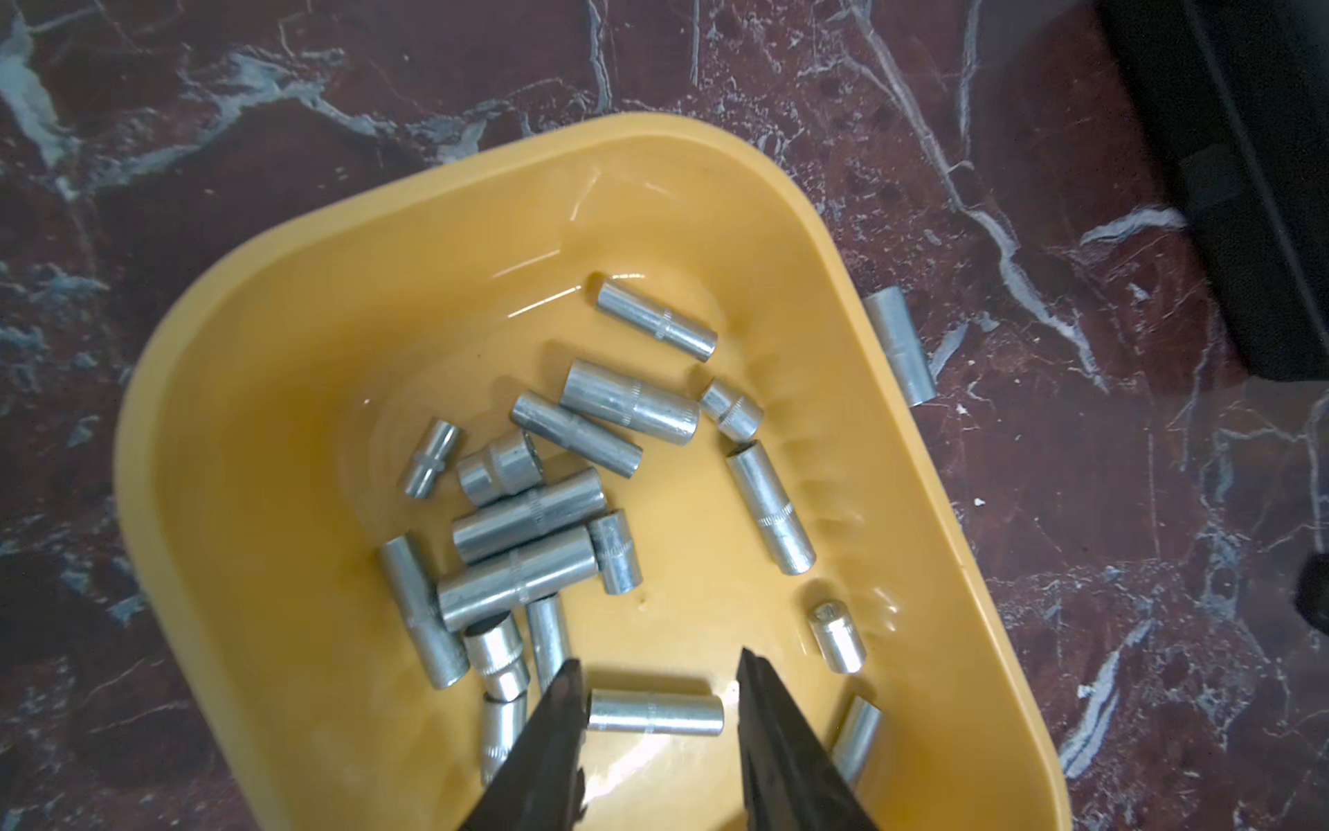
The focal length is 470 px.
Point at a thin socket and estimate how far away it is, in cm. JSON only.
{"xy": [749, 462], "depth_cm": 17.2}
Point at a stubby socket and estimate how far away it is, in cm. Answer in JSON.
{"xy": [505, 469], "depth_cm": 14.4}
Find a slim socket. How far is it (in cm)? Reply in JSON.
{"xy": [537, 512], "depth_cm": 14.9}
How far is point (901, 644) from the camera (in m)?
0.169
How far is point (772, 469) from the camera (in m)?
0.175
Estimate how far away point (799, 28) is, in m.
0.211
